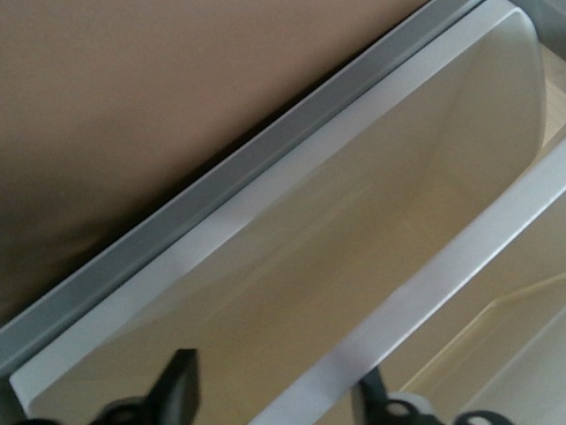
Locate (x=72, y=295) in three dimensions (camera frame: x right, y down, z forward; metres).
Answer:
(-0.075, 0.029, 0.162)

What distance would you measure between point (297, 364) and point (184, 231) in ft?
0.587

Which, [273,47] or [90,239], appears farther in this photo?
[90,239]

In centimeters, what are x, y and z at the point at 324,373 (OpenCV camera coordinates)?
(1.2, 4.6, 12.7)

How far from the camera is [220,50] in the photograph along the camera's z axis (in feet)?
0.416

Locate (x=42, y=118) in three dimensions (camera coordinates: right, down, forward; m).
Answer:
(-0.056, -0.022, 0.106)

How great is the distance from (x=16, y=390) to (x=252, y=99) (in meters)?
0.131

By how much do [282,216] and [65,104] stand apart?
94mm

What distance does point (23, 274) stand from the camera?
15.2cm

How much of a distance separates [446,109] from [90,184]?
16.1cm

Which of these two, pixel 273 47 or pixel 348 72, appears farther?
pixel 348 72

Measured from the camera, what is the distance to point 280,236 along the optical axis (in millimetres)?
194

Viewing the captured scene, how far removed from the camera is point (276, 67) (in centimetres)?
15.1

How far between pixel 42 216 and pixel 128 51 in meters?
0.059

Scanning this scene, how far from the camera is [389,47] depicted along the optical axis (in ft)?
0.571

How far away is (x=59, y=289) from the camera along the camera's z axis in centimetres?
16.1

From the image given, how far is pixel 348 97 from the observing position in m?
0.172

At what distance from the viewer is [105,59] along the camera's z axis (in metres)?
0.104

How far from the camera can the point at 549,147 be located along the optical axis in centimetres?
21.3

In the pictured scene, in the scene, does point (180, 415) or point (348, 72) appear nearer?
point (180, 415)

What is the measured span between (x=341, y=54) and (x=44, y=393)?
164 mm
